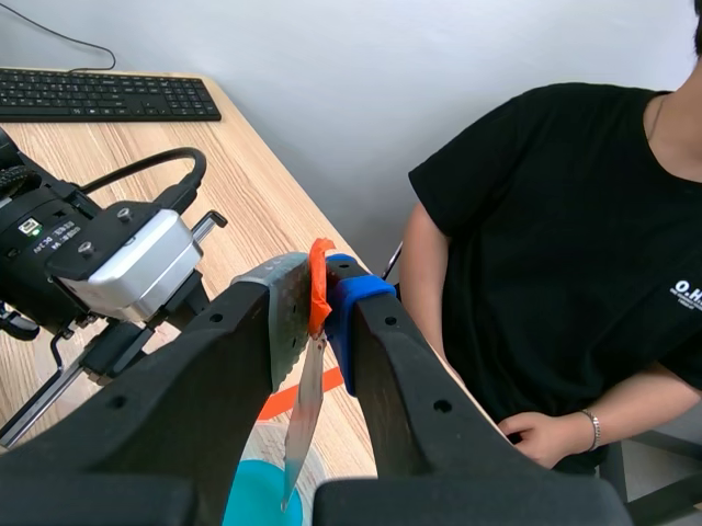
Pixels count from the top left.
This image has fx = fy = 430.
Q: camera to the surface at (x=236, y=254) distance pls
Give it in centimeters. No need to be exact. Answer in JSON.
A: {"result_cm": 54}
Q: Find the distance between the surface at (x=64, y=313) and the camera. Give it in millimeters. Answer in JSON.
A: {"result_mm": 211}
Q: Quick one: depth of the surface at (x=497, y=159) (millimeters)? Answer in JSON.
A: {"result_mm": 639}
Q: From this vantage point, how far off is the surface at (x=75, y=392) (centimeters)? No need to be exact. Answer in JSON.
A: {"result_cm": 36}
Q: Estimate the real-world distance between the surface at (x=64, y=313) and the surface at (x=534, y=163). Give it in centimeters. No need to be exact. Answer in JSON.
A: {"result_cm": 59}
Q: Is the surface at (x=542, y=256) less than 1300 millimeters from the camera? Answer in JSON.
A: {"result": true}
